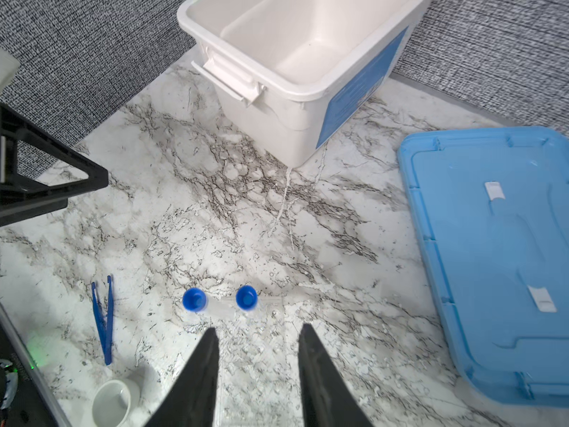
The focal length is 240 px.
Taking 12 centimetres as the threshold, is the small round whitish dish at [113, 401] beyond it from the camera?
Yes
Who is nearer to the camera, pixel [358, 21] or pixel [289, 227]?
Pixel [289, 227]
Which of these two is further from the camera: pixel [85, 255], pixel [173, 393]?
Pixel [85, 255]
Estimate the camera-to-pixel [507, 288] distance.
33.6 centimetres
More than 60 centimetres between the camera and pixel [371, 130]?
No
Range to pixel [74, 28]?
37.6 centimetres
